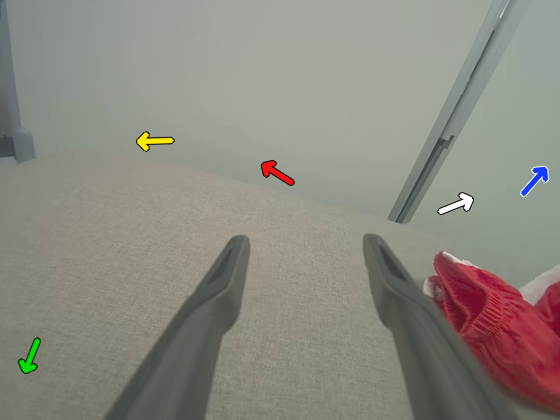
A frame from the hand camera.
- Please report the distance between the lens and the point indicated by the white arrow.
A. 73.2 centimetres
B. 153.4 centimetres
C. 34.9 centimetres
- A.
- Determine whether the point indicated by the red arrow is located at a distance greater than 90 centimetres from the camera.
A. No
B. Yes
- A.
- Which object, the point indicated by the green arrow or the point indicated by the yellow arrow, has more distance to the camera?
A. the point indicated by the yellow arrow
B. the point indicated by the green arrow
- A.
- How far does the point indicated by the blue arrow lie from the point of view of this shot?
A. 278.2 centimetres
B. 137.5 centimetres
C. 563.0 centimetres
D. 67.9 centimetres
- D.
